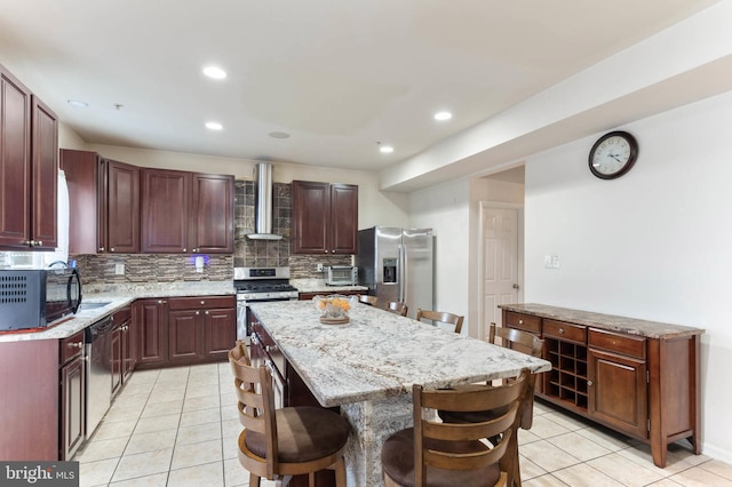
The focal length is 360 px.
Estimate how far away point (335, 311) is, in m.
2.482
